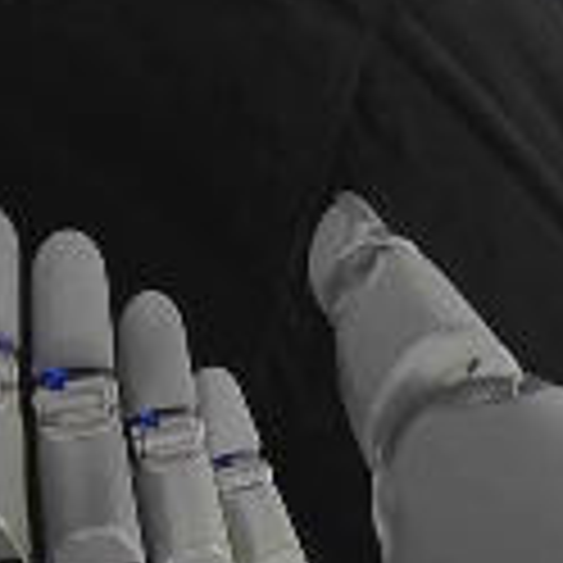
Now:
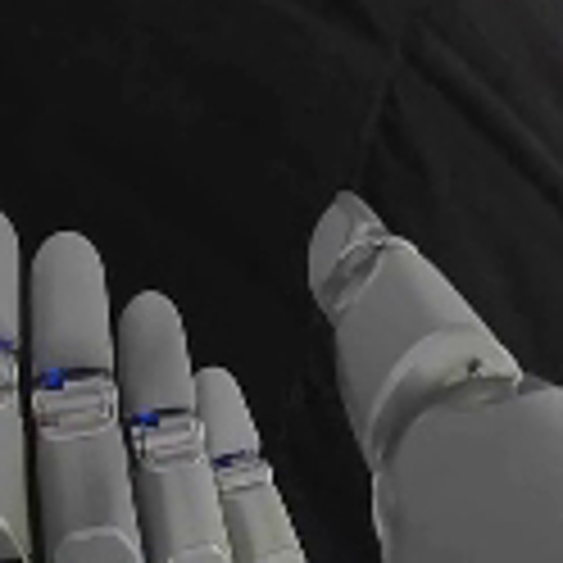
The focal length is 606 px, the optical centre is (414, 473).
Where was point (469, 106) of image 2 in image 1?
[446, 91]
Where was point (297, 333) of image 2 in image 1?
[263, 311]
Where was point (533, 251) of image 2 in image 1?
[507, 237]
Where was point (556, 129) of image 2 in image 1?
[533, 116]
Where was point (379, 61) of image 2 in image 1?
[355, 43]
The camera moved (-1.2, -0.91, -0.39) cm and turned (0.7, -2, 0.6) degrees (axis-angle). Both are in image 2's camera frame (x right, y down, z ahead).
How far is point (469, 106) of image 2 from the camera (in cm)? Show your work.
In image 1: (446, 91)
Lens distortion: too large to triangulate
Depth ≈ 97.9 cm
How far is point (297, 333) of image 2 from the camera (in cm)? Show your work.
In image 1: (263, 311)
Lens distortion: too large to triangulate
Depth ≈ 64.6 cm
